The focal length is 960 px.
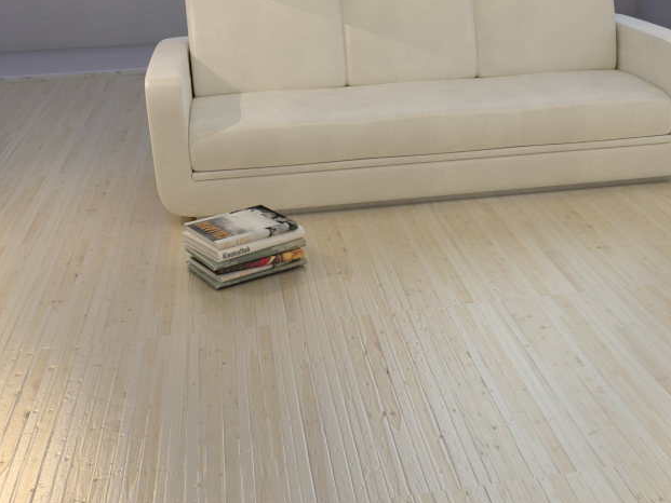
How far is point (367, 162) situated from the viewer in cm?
365

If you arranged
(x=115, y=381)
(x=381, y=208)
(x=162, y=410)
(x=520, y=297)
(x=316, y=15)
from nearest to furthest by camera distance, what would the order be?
1. (x=162, y=410)
2. (x=115, y=381)
3. (x=520, y=297)
4. (x=381, y=208)
5. (x=316, y=15)

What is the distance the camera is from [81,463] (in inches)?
87.2

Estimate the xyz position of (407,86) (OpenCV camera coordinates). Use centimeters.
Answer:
(30, -69, 397)

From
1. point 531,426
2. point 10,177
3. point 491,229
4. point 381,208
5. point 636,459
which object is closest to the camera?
point 636,459

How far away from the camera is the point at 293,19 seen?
402 centimetres

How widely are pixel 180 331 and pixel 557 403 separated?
1.11 m

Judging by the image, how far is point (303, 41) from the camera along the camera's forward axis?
4024 mm

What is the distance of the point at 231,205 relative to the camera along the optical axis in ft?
12.0

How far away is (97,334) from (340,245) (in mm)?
930

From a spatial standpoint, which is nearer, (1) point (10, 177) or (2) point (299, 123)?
(2) point (299, 123)

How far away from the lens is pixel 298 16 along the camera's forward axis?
402 cm

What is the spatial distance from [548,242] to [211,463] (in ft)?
5.25

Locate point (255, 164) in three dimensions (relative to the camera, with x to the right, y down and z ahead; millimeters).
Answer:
(-296, -324, 3600)

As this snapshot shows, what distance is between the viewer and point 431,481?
2.05 metres

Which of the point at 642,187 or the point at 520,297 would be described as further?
the point at 642,187

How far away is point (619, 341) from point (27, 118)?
395 centimetres

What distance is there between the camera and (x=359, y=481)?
2.07 metres

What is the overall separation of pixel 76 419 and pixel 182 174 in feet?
4.52

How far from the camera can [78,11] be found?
24.4 ft

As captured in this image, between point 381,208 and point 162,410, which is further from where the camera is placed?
point 381,208

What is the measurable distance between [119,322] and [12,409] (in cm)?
50

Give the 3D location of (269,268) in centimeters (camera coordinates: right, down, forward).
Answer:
(-21, 5, 315)
